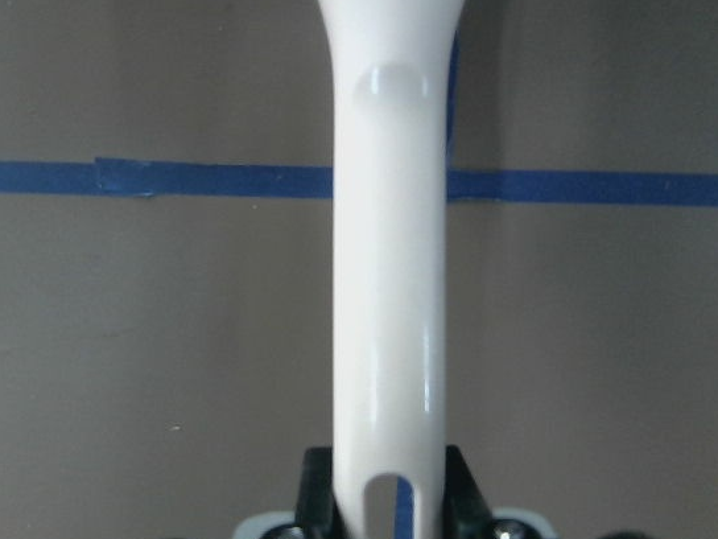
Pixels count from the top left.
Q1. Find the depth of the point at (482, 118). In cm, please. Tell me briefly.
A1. Looks like 18.0 cm.

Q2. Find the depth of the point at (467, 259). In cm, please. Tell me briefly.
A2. Looks like 19.4 cm.

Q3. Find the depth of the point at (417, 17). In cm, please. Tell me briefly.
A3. Looks like 12.2 cm.

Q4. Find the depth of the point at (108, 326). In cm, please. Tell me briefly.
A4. Looks like 20.0 cm.

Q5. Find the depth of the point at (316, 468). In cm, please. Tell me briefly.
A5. Looks like 14.5 cm.

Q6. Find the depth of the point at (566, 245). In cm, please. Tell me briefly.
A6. Looks like 19.3 cm.

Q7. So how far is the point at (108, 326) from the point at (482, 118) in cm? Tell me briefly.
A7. Roughly 13.7 cm in a straight line.

